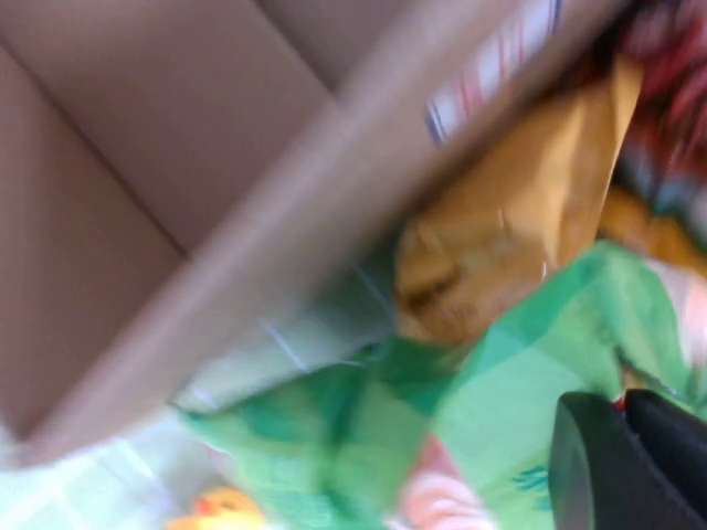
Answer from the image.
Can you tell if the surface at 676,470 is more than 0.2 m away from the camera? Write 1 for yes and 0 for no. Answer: 0
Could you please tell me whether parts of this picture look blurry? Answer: Yes, parts of the picture look blurry.
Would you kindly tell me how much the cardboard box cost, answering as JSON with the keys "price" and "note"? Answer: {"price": null, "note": "I'm afraid the price can't be told from the photo."}
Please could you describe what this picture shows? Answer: The picture shows an open brown cardboard box beside crinkled green, golden-orange and red packaging, with part of a black gripper at the lower right.
